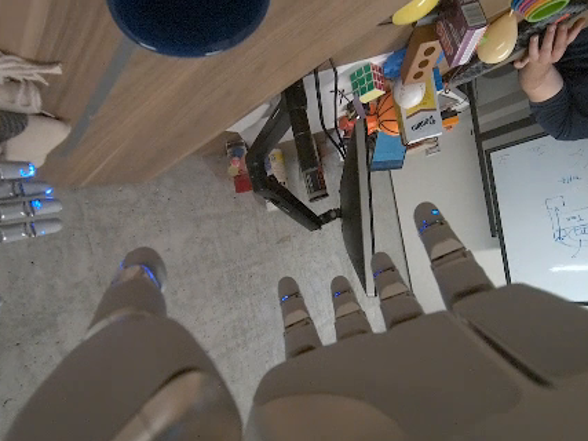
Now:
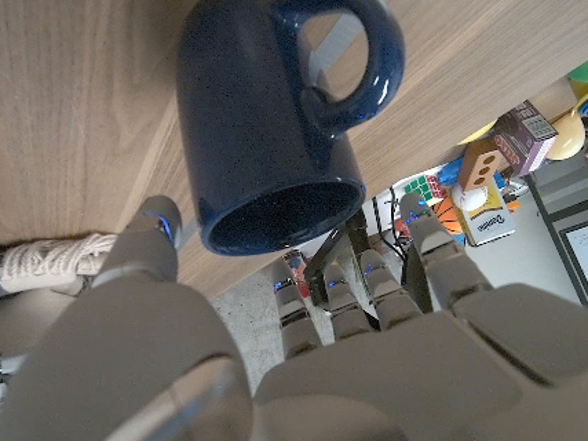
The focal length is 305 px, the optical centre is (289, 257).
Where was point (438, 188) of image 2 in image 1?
[381, 79]
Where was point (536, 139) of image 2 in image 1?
[469, 28]
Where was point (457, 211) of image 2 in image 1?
[397, 109]
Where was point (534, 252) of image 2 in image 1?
[462, 171]
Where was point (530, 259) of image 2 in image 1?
[456, 172]
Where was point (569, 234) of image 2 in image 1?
[492, 154]
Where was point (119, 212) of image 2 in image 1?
[21, 28]
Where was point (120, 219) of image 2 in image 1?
[25, 37]
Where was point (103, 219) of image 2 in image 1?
[3, 32]
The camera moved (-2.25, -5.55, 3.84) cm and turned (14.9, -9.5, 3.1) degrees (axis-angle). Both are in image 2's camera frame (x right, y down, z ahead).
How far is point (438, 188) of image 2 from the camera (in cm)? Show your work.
In image 1: (381, 79)
Lens distortion: small, but non-square pixels can throw off triangulation
Estimated depth ≈ 68.9 cm
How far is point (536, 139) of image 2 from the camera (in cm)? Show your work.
In image 1: (469, 28)
Lens distortion: small, but non-square pixels can throw off triangulation
Estimated depth ≈ 44.8 cm
